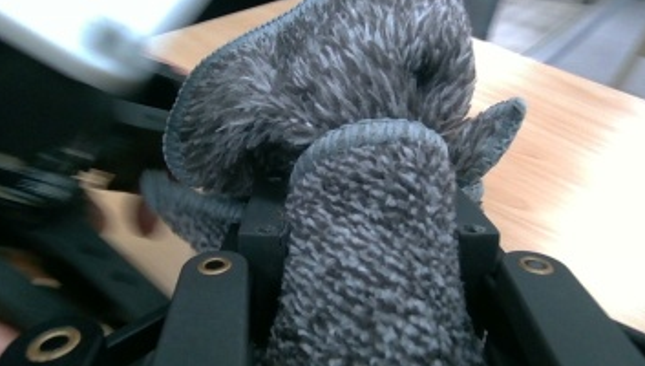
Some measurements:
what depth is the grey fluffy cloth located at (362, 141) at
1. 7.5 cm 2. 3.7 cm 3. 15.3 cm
1
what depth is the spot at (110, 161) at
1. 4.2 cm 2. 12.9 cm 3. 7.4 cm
2
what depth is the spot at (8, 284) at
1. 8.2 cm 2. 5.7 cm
1
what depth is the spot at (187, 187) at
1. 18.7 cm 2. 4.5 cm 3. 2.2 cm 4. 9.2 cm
4
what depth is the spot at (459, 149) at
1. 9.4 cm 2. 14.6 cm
1
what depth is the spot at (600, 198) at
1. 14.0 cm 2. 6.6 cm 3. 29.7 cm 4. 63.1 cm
3
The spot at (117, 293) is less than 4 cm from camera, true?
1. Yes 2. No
2
